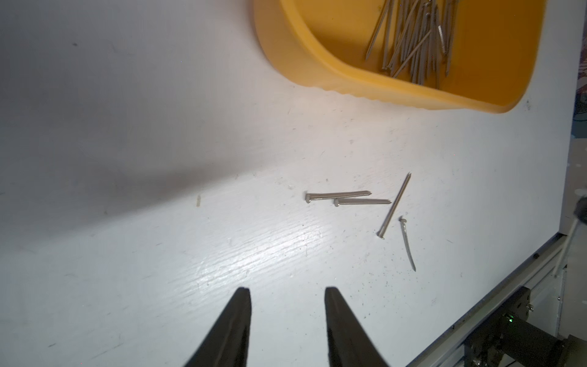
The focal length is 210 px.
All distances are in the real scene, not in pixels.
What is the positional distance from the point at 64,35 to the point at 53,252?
0.111 meters

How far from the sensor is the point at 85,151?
0.381 feet

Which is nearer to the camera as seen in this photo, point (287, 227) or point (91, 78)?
point (91, 78)

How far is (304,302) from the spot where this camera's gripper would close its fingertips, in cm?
11.4

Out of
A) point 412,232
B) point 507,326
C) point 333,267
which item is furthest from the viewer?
point 507,326

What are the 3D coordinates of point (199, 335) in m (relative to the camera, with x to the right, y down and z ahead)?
(-0.069, 0.112, 0.157)

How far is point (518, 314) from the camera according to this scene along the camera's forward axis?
38.4 centimetres

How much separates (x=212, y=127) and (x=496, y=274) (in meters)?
0.499

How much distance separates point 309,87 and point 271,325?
19.3 cm

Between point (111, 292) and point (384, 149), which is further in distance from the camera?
point (384, 149)

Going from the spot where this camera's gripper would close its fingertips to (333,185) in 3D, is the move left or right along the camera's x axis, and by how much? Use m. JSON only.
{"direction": "right", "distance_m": 0.040}

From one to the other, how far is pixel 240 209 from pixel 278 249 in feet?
0.156

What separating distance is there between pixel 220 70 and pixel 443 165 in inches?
10.46

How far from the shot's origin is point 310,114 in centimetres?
17.0

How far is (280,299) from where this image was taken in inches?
7.17

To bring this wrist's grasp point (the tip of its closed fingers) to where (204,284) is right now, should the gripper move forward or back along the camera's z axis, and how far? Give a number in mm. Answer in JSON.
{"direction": "forward", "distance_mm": 58}

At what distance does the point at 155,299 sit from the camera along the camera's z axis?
0.141 m

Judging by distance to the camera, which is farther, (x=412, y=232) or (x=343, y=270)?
(x=412, y=232)

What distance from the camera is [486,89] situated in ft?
0.635

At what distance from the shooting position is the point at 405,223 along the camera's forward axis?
0.234m

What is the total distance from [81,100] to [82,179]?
4.1 centimetres

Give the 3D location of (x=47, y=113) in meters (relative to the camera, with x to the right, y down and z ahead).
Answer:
(-0.128, -0.033, 0.108)

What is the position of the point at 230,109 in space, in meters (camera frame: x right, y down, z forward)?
(-0.042, -0.046, 0.144)

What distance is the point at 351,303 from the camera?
21.8 cm

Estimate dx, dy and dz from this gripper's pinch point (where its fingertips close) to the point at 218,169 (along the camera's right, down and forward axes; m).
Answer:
(-0.051, -0.057, 0.051)

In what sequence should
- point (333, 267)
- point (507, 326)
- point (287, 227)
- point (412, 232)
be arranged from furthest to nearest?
point (507, 326) > point (412, 232) > point (333, 267) > point (287, 227)

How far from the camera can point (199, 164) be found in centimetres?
14.1
